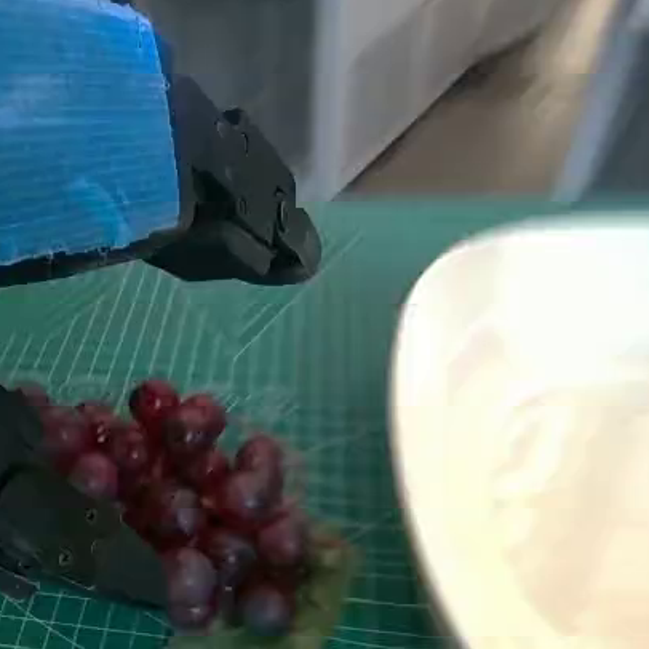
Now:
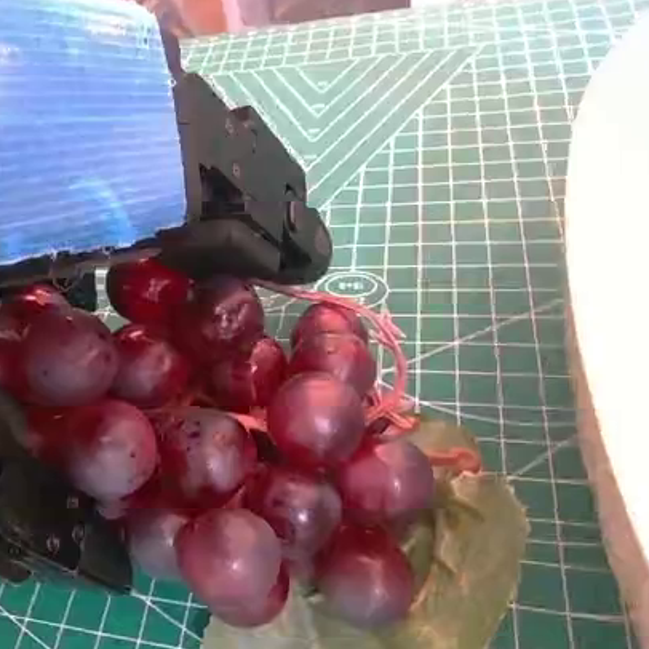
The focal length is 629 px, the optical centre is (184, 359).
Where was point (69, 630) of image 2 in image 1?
[47, 648]
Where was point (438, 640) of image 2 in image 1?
[299, 647]
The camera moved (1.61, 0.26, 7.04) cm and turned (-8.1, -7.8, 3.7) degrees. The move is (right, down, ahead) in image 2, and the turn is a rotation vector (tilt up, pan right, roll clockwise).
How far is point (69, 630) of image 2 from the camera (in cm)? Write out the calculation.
In image 1: (47, 648)
Lens distortion: small
Without the rotation = (47, 648) rotated by (8.1, 7.8, -3.7) degrees = (154, 547)
Parallax in x = 154 - 69 = 85 px
Pixels from centre = 154 - 184 = -30 px
Depth = (focal length × move right - pixels from centre × move ahead) / parallax = (629 × 1.61 - (-30) × 7.04) / 85 = (1012.69 - (-211.2)) / 85 = 1223.89 / 85 = 14.4 cm
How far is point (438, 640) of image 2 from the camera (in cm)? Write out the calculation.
In image 1: (299, 647)
Lens distortion: small
Without the rotation = (299, 647) rotated by (8.1, 7.8, -3.7) degrees = (397, 543)
Parallax in y = 543 - 640 = -97 px
Pixels from centre = 543 - 359 = 184 px
Depth = (focal length × move down - pixels from centre × move ahead) / parallax = (629 × 0.26 - 184 × 7.04) / (-97) = (163.54 - 1295.36) / (-97) = -1131.82 / (-97) = 11.7 cm
